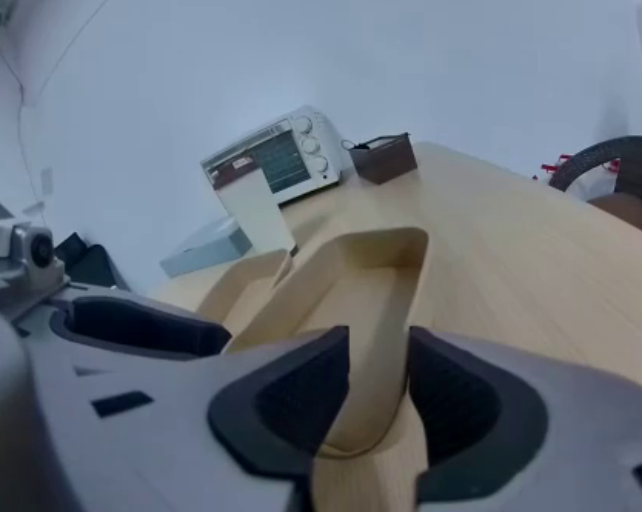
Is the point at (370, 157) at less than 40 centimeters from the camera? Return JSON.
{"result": false}

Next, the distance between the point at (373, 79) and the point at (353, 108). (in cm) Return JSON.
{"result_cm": 14.4}

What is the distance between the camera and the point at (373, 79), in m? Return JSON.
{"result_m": 0.726}

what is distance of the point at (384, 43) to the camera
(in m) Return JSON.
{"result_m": 0.644}

